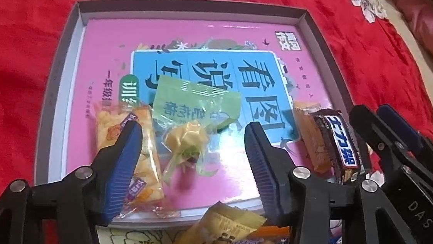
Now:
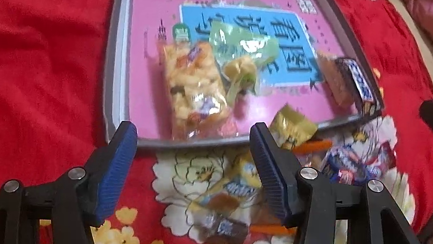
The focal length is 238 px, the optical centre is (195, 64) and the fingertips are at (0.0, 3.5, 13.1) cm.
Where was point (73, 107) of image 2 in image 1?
[17, 166]
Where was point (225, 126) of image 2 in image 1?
[160, 206]
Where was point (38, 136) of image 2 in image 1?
out of view
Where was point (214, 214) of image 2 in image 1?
out of view
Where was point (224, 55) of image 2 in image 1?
[172, 116]
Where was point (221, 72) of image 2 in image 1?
[161, 142]
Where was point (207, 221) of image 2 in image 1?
out of view
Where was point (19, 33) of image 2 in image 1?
out of view
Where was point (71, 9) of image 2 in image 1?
[18, 57]
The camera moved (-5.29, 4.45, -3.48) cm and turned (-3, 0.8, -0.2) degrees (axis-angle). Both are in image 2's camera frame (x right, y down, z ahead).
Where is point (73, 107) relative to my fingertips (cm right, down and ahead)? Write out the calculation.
In image 1: (17, 166)
Lens distortion: too large to triangulate
Depth ≈ 19.5 cm
Right of the camera ≈ -11.1 cm
Down from the camera ≈ 3.9 cm
Offset = (right, down, depth) − fingertips = (-11.1, 3.9, 19.5) − (0.0, 3.5, 13.1) = (-11.1, 0.4, 6.4) cm
Between the fingers? no
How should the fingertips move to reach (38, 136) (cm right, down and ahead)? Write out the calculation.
In image 1: out of view, so can't triangulate
Depth ≈ 16.0 cm
Right of the camera ≈ -13.0 cm
Down from the camera ≈ 5.9 cm
Offset = (right, down, depth) − fingertips = (-13.0, 5.9, 16.0) − (0.0, 3.5, 13.1) = (-13.0, 2.4, 2.9) cm
Between the fingers? no
